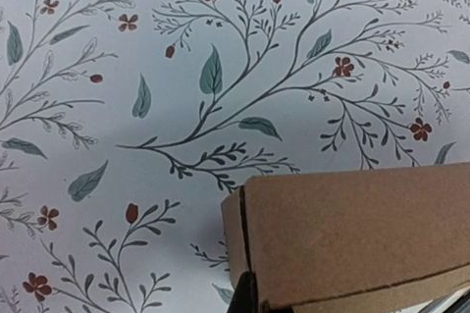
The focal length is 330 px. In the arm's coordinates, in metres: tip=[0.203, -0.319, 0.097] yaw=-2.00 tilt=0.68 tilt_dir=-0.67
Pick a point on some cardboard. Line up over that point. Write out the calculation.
Cardboard: pixel (343, 247)
Going straight down, the gripper lands at: (259, 287)
Gap right in the image ≈ 0.019 m
Gap up in the image ≈ 0.015 m
Image right, in the arm's axes = (cos(yaw), sin(yaw)) = (cos(-2.00), sin(-2.00)) = (-0.416, -0.909)
Image up, in the arm's axes = (-sin(yaw), cos(yaw)) = (0.909, -0.416)
Move = gap right × image right + gap up × image up = 0.019 × (-0.416, -0.909) + 0.015 × (0.909, -0.416) = (0.006, -0.024) m
Goal = tip + move = (0.203, -0.319) + (0.006, -0.024) = (0.209, -0.343) m
Length of the move = √(0.006² + (-0.024)²) = 0.025 m
Lined up already (within 0.02 m)? 0.025 ≥ 0.02, so no
